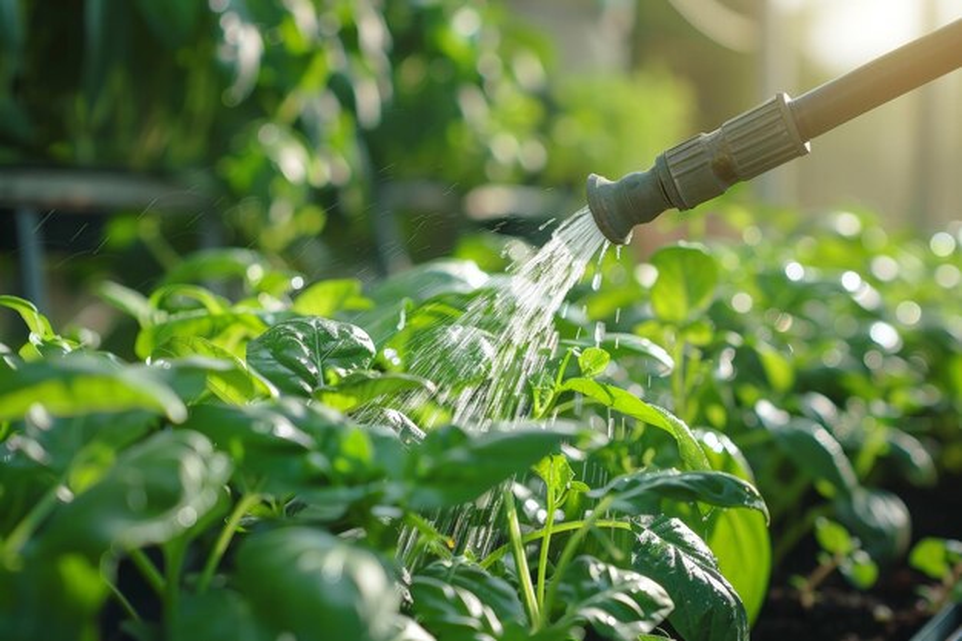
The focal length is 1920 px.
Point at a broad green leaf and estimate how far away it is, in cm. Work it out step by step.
Location: (142, 497)
Endpoints: (43, 548), (225, 455)
Span in the image = √((225 - 43)² + (548 - 455)²) = 204 px
Physical span ≈ 6.9 cm
Distance = focal length × physical span / span in the image = 1920 × 6.9 / 204 = 64.9 cm
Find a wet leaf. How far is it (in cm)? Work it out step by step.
Location: (678, 491)
Endpoints: (589, 492), (756, 491)
Span in the image = √((756 - 589)² + (492 - 491)²) = 167 px
Physical span ≈ 7.1 cm
Distance = focal length × physical span / span in the image = 1920 × 7.1 / 167 = 81.6 cm
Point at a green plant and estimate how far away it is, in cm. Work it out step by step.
Location: (836, 560)
Endpoints: (801, 597), (858, 540)
Span in the image = √((858 - 801)² + (597 - 540)²) = 81 px
Physical span ≈ 5.2 cm
Distance = focal length × physical span / span in the image = 1920 × 5.2 / 81 = 123.3 cm
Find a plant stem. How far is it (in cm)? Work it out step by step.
Location: (553, 531)
Endpoints: (480, 563), (627, 523)
Span in the image = √((627 - 480)² + (563 - 523)²) = 152 px
Physical span ≈ 7.0 cm
Distance = focal length × physical span / span in the image = 1920 × 7.0 / 152 = 88.4 cm
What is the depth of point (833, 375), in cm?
138.6
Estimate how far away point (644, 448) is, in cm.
102.8
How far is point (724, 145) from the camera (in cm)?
92.2
